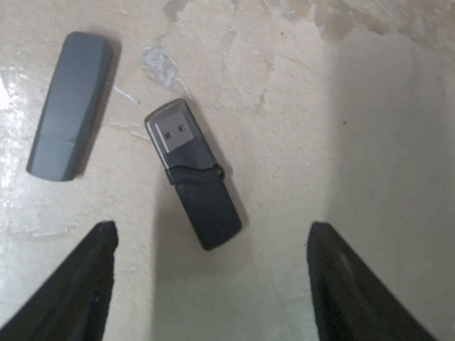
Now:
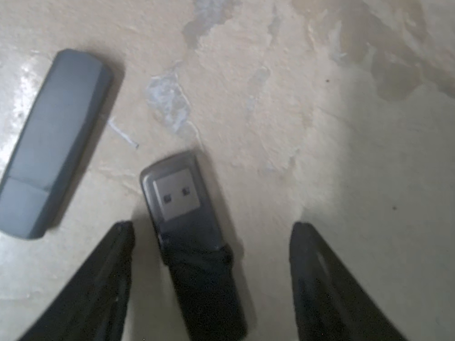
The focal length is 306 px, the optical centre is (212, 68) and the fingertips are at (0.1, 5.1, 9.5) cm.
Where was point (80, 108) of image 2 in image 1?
[90, 77]
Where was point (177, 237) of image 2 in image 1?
[178, 163]
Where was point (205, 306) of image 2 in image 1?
[207, 212]
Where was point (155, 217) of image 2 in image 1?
[159, 151]
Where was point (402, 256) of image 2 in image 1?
[354, 158]
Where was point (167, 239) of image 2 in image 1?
[171, 165]
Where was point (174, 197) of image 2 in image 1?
[173, 134]
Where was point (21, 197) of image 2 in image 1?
[53, 149]
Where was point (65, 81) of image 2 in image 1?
[75, 58]
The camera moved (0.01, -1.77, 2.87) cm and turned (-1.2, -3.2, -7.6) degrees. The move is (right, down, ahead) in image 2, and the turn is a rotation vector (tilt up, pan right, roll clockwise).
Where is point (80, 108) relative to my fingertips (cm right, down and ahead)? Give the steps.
Same point in image 1: (90, 77)
Lens distortion: small
With the camera's turn undone = (90, 77) rotated by (1.2, 3.2, 7.6) degrees = (110, 56)
Parallax in y = 56 - 108 = -52 px
Pixels from centre = 56 - 68 = -12 px
Depth = (focal length * move down - pixels from centre * move ahead) / parallax = (306 * (-1.77) - (-12) * 2.87) / (-52) = (-541.62 - (-34.44)) / (-52) = -507.18 / (-52) = 9.8 cm
Right of the camera = (x - centre x) * depth / focal length = (80 - 212) * 9.8 / 306 = -4.2 cm
Down from the camera = (y - centre y) * depth / focal length = (108 - 68) * 9.8 / 306 = 1.3 cm
From the fingertips = (right, down, depth) - fingertips = (-4.2, 1.3, 9.8) - (0.1, 5.1, 9.5) = (-4.3, -3.8, 0.3) cm
If I closed now, would that point be between the fingertips? no
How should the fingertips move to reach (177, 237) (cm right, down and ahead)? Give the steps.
Same point in image 1: (178, 163)
Lens distortion: small
With the camera's turn undone = (178, 163) rotated by (1.2, 3.2, 7.6) degrees = (184, 151)
Parallax in y = 151 - 237 = -86 px
Pixels from centre = 151 - 68 = 83 px
Depth = (focal length * move down - pixels from centre * move ahead) / parallax = (306 * (-1.77) - 83 * 2.87) / (-86) = (-541.62 - 238.21) / (-86) = -779.83 / (-86) = 9.1 cm
Right of the camera ~ -1.1 cm
Down from the camera ~ 4.7 cm
From the fingertips = (right, down, depth) - fingertips = (-1.1, 4.7, 9.1) - (0.1, 5.1, 9.5) = (-1.2, -0.4, -0.4) cm
If I closed now, would that point be between the fingertips? yes
